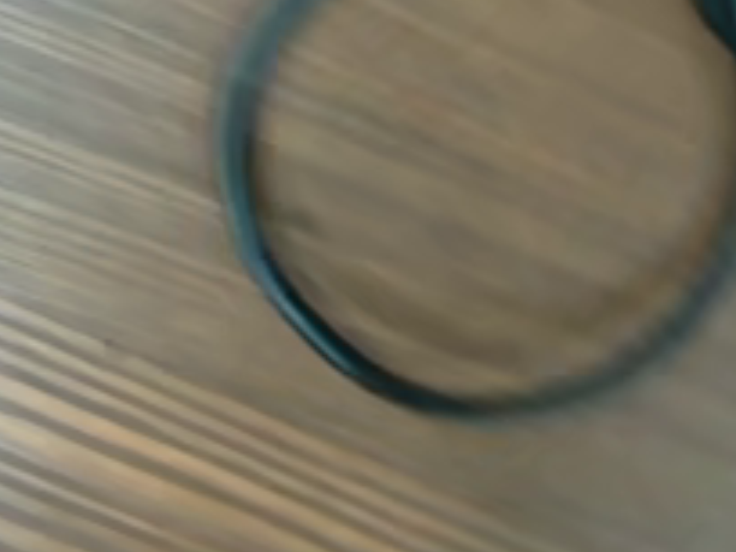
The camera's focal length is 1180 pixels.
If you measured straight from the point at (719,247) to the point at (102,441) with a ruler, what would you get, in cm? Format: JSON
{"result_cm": 13.8}
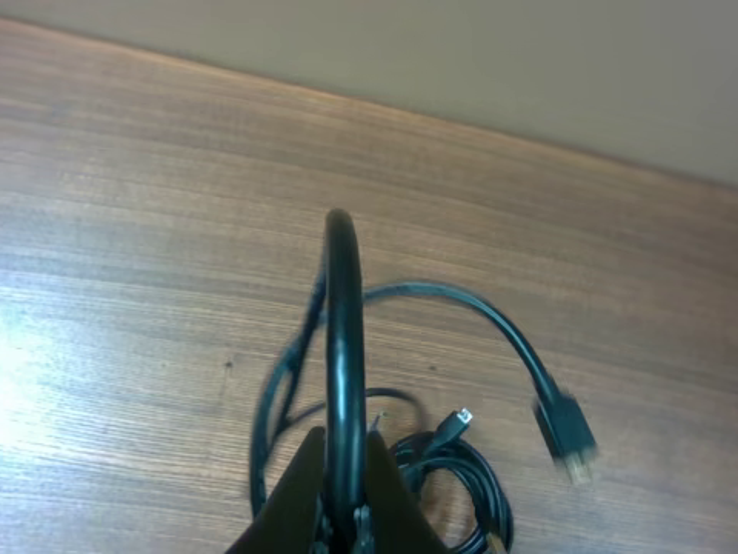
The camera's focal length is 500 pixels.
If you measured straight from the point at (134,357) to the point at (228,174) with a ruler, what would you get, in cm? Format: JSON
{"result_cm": 18.2}
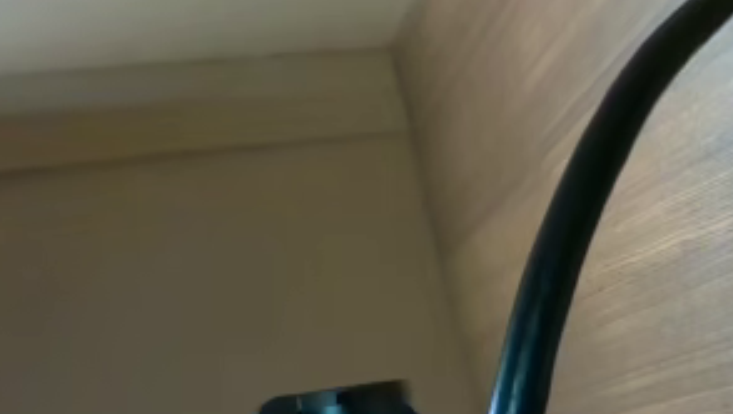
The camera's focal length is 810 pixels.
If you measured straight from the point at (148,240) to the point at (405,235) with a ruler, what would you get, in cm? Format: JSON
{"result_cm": 28.6}
